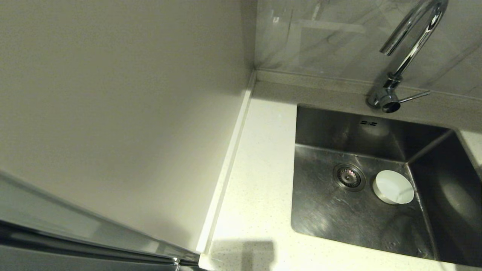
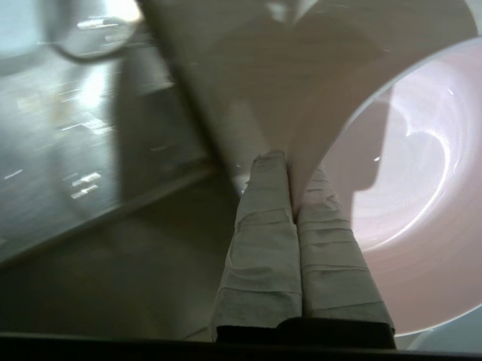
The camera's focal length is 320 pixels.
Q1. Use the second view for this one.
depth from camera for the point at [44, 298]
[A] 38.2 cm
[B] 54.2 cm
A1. A

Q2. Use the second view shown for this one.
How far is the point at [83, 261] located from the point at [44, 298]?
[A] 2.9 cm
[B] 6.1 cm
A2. B

